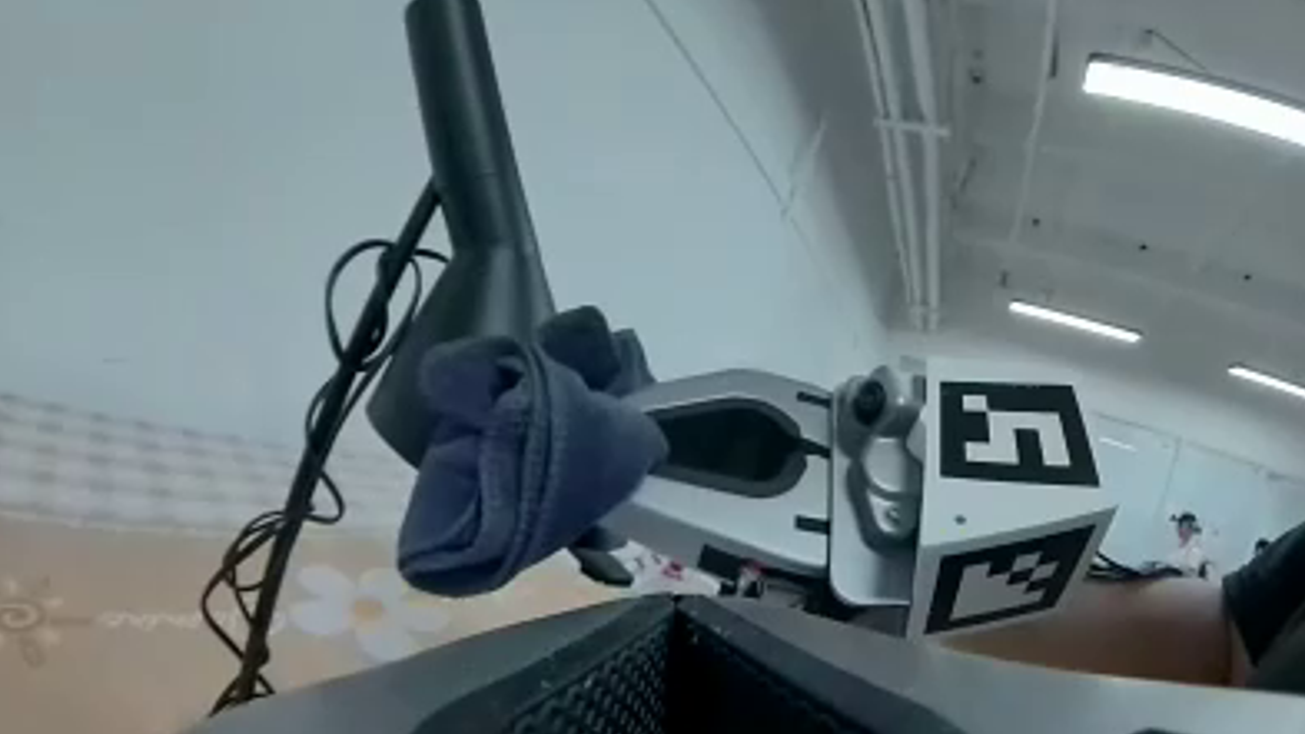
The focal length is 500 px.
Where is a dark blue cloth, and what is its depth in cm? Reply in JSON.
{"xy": [536, 450], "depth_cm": 15.2}
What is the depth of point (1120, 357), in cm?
416.3
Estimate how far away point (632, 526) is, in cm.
18.6
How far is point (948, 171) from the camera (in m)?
3.47
